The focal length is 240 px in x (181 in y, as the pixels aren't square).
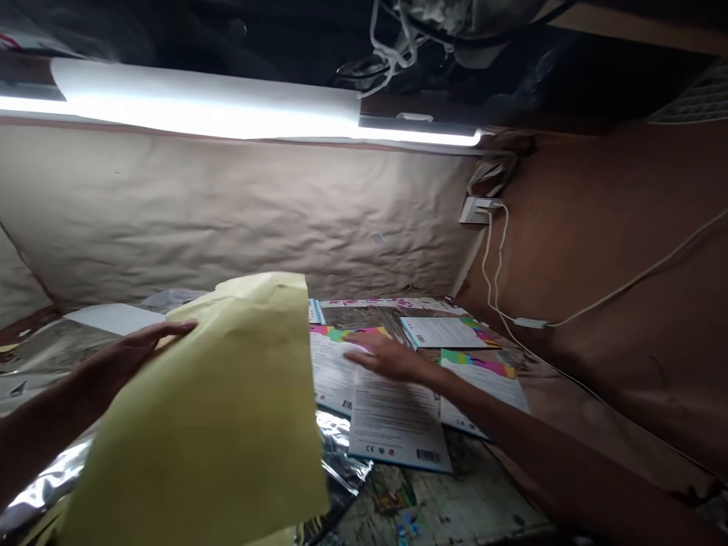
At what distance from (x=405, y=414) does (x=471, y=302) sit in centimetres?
53.1

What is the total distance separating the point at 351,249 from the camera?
0.670m

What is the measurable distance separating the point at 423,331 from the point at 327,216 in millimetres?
457

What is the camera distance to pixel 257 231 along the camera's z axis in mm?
564

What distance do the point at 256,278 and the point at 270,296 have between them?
0.043 metres

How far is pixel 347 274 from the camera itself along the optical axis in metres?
0.716

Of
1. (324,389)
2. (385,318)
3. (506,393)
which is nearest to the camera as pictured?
(324,389)

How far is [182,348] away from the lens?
0.217m

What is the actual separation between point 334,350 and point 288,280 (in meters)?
0.262

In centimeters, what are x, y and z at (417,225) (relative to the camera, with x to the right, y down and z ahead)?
(14.0, -17.4, 68.9)

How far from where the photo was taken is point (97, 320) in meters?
0.458

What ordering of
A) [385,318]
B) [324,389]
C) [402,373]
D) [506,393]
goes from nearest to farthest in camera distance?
[402,373], [324,389], [506,393], [385,318]

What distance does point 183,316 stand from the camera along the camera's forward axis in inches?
10.13

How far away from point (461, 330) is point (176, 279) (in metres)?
0.782

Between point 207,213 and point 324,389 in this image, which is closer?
point 324,389

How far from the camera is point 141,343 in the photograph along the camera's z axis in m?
0.203

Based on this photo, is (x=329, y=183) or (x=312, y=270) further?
(x=312, y=270)

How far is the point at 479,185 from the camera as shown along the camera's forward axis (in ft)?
2.311

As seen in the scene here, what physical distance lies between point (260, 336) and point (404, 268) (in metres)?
0.586

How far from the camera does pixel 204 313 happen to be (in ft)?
0.857

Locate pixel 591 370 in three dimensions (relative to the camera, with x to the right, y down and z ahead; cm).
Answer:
(43.2, 25.1, 54.9)

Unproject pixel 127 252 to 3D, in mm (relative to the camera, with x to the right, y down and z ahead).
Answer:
(-576, -66, 485)

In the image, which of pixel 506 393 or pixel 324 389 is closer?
pixel 324 389
